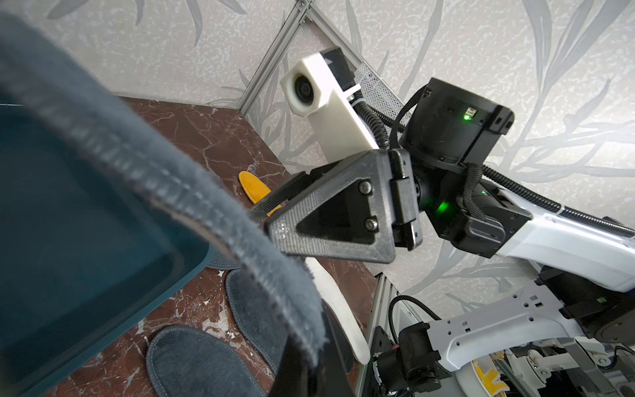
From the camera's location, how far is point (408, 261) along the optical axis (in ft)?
2.35

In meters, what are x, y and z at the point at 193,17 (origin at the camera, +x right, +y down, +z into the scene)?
(-0.263, -0.361, 0.477)

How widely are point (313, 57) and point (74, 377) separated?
342 mm

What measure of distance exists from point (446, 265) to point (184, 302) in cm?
69.0

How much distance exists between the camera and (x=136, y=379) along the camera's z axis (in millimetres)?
238

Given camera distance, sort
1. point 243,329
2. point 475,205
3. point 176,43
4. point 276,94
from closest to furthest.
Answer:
point 475,205 < point 243,329 < point 176,43 < point 276,94

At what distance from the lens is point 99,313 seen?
24.3cm

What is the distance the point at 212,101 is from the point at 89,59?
1.014 ft

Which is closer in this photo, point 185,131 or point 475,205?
point 475,205

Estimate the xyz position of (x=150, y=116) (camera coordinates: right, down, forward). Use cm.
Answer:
(-34.9, -15.9, 46.9)

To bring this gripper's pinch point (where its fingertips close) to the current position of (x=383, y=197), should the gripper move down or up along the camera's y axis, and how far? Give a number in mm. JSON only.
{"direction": "up", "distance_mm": 51}

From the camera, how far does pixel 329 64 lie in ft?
0.50

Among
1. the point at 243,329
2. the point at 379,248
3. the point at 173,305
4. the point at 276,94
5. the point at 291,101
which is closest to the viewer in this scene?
the point at 379,248

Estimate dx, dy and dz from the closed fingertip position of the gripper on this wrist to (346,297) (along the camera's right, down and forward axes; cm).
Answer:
(7.4, 18.3, 45.7)

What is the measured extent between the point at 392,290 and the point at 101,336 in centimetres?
71.2

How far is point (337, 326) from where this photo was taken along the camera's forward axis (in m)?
0.47

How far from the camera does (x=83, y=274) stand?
253mm

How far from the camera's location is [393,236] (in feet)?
0.47

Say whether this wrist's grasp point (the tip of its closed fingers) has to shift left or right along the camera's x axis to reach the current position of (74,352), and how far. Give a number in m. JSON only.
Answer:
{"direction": "left", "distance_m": 0.233}

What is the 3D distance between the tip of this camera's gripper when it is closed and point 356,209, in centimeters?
6.2

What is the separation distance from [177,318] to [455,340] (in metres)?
0.43

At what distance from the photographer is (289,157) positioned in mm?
786

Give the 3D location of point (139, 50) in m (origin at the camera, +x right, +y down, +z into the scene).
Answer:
(-0.355, -0.277, 0.447)

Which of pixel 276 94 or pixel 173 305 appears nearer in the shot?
pixel 173 305

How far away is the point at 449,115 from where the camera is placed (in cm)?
18.6

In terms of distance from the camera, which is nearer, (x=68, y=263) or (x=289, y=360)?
(x=289, y=360)

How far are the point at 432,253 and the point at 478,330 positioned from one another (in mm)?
344
